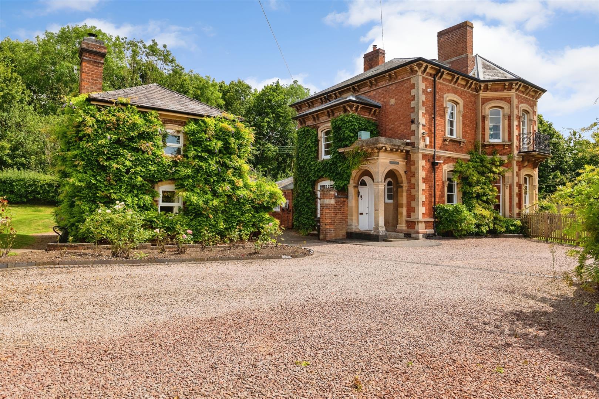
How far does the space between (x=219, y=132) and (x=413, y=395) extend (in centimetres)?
1247

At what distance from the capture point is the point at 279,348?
4.00m

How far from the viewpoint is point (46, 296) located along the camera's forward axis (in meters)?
6.22

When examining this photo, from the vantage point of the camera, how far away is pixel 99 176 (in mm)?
12109

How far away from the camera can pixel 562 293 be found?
6613mm

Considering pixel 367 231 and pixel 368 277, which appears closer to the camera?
pixel 368 277

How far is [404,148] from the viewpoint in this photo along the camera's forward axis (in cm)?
1691

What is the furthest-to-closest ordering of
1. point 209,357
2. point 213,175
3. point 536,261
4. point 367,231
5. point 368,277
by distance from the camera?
point 367,231 → point 213,175 → point 536,261 → point 368,277 → point 209,357

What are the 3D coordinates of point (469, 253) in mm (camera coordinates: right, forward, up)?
(6016, 12391, -1929)

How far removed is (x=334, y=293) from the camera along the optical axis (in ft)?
21.2

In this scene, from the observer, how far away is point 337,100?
19547mm

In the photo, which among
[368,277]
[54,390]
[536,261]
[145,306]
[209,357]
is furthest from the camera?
[536,261]

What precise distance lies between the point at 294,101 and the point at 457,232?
3606cm

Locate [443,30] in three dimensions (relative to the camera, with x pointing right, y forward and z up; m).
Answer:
(9.05, 21.98, 10.59)

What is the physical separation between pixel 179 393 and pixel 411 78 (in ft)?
57.3

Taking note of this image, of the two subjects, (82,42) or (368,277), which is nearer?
(368,277)

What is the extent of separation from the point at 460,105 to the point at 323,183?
860 centimetres

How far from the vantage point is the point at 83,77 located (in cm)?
1411

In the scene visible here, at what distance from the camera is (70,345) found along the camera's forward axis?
4.09 m

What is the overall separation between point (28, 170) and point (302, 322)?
102ft

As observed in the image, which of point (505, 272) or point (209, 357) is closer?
point (209, 357)

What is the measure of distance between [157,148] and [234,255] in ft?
18.0

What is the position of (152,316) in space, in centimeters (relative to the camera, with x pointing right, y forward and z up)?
(-216, 516, -172)
